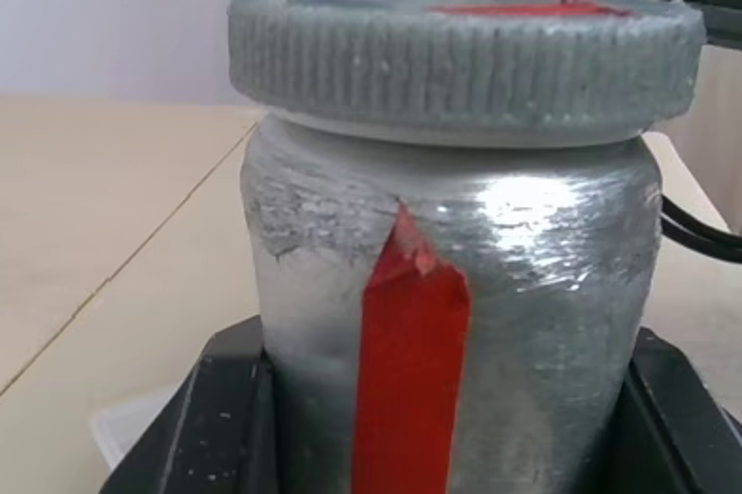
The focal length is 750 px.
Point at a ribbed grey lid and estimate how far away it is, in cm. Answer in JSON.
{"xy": [512, 61], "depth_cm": 5.7}
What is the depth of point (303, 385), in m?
0.073
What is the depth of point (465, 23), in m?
0.056
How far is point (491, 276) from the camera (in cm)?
6.2
